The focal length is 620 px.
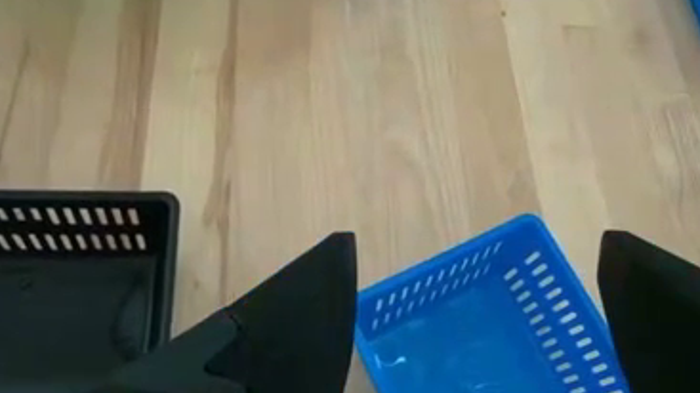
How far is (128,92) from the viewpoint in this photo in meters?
0.37

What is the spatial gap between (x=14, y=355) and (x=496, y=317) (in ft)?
0.79

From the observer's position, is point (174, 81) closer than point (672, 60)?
Yes

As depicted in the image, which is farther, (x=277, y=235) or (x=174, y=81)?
(x=174, y=81)

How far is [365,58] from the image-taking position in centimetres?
40.3

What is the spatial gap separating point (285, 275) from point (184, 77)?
31.8 cm

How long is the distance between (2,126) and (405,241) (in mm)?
230

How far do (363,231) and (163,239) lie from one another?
0.11 m

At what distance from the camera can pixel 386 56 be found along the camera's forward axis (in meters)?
0.41

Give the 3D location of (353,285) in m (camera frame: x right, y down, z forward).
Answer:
(0.001, 0.014, 0.098)

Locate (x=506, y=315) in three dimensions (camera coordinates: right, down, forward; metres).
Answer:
(0.089, 0.067, 0.346)

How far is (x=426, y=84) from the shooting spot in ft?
1.32

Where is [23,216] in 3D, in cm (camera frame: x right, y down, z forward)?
(-14.7, 0.8, 29.9)

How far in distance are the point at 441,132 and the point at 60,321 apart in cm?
23.2

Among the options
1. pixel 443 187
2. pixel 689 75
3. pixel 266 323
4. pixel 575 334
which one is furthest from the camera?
pixel 689 75

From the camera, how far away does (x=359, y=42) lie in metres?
0.41

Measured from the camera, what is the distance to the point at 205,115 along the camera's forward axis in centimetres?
37.3

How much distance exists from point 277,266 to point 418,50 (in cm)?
17.5

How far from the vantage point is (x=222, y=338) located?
0.228 ft

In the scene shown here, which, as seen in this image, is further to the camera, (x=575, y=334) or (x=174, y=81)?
(x=174, y=81)

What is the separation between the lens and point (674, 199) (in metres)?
0.39

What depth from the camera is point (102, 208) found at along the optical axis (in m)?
0.30

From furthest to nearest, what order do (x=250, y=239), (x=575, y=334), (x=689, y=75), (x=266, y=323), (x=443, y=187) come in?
(x=689, y=75) > (x=443, y=187) > (x=250, y=239) > (x=575, y=334) > (x=266, y=323)
